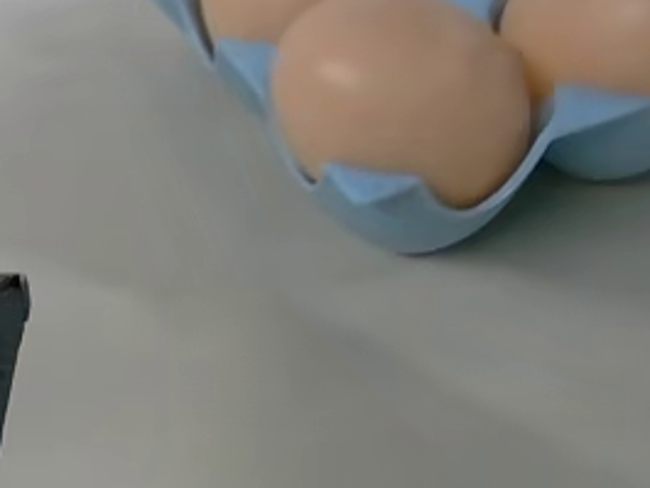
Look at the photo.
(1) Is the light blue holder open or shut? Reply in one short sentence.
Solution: It is open, with its contents showing.
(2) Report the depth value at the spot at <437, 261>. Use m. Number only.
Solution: 0.197
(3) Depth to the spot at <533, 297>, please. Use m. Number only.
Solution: 0.188
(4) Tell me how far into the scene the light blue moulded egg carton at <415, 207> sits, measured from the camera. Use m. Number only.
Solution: 0.177
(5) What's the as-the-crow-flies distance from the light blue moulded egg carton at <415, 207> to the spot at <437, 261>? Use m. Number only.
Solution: 0.023
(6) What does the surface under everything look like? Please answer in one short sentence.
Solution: It is a plain, smooth grey surface with some soft shadows.
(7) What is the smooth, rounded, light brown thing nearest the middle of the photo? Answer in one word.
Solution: Egg
